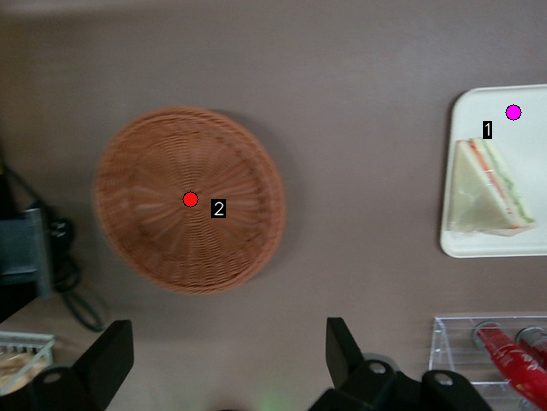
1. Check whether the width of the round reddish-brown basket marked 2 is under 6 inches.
no
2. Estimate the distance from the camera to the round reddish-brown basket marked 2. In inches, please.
21.3 inches
